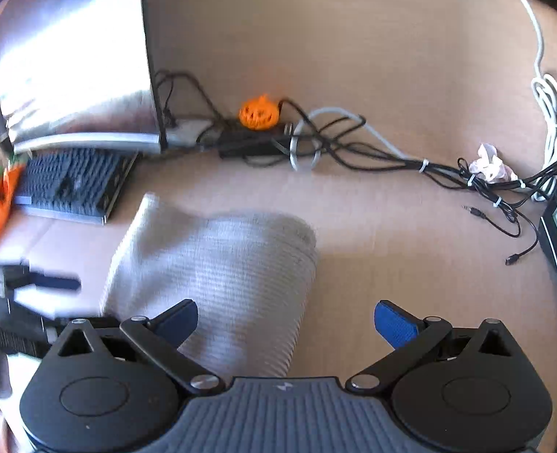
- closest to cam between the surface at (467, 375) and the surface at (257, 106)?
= surface at (467, 375)
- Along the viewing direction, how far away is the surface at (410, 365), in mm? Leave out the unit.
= 59
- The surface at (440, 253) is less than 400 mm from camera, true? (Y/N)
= Y
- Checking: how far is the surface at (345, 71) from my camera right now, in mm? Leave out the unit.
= 312
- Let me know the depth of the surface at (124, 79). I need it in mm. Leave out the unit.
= 228
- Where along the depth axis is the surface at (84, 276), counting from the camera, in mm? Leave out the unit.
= 270
